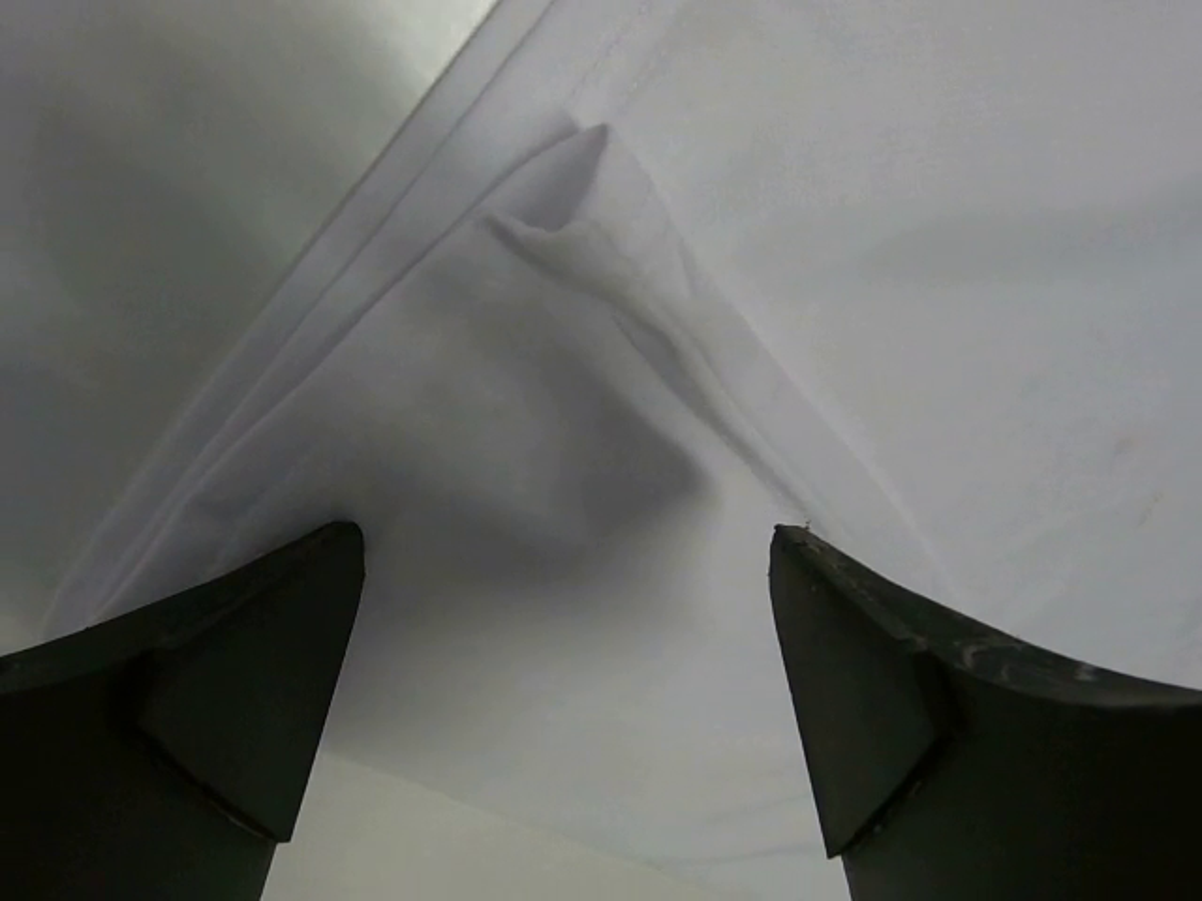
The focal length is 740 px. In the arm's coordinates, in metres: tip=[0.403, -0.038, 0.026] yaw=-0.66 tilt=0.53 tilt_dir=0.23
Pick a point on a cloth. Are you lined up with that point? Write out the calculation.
Cloth: at (857, 280)
Going straight down, the gripper lands at: (541, 507)
Gap right in the image ≈ 0.072 m
Gap up in the image ≈ 0.044 m
Image right, in the arm's axes = (cos(yaw), sin(yaw)) = (cos(-0.66), sin(-0.66)) = (0.790, -0.613)
Image up, in the arm's axes = (-sin(yaw), cos(yaw)) = (0.613, 0.790)
Move = gap right × image right + gap up × image up = 0.072 × (0.790, -0.613) + 0.044 × (0.613, 0.790) = (0.084, -0.009) m
New position = tip + move = (0.403, -0.038) + (0.084, -0.009) = (0.487, -0.047) m
Length of the move = √(0.084² + (-0.009)²) = 0.084 m
Lined up (within 0.02 m)? 0.084 ≥ 0.02, so no
